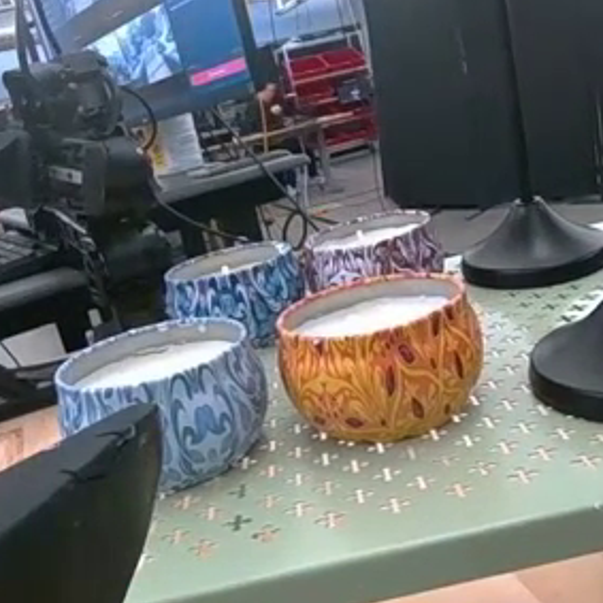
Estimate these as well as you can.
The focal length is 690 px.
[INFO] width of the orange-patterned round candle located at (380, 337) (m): 0.059
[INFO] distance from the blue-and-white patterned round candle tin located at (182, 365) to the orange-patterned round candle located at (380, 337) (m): 0.061
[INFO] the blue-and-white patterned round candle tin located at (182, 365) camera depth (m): 0.202
